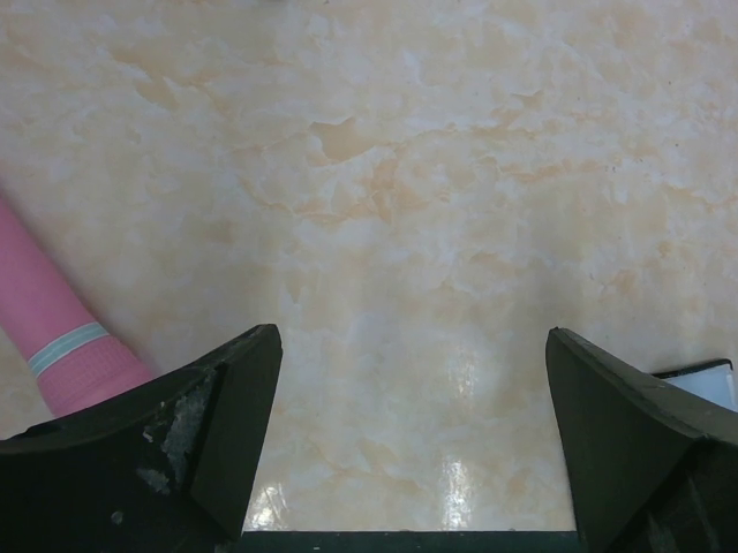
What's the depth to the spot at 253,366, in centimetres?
About 12.7 centimetres
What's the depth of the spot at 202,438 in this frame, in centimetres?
About 9.8 centimetres
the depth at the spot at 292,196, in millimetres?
About 317 millimetres
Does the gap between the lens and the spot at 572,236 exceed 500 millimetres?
No
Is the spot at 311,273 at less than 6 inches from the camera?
No
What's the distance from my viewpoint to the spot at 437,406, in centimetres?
About 31.8 centimetres
